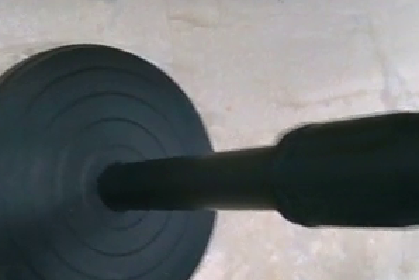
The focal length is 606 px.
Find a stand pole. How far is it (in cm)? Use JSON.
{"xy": [364, 166], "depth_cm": 11.8}
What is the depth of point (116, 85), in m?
0.228
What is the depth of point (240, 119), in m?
0.281
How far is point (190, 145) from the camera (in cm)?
24.4
